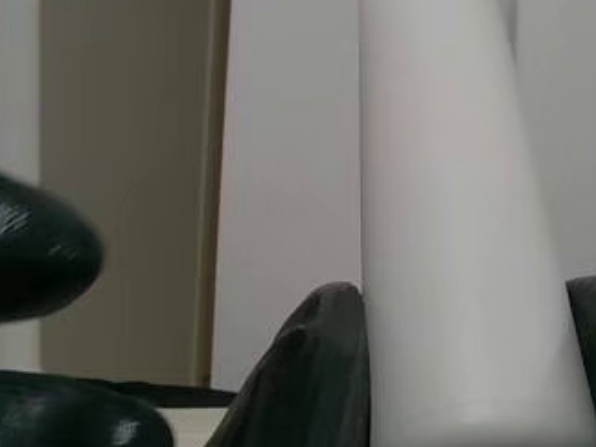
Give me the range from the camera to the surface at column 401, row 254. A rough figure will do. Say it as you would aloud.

Three inches

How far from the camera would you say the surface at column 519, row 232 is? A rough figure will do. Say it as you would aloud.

Three inches

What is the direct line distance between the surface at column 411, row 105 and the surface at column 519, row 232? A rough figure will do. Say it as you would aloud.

One inch

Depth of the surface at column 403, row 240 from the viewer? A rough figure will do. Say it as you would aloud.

Four inches

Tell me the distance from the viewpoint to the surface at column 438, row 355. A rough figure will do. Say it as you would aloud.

Three inches

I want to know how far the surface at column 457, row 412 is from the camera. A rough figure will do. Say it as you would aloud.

Three inches

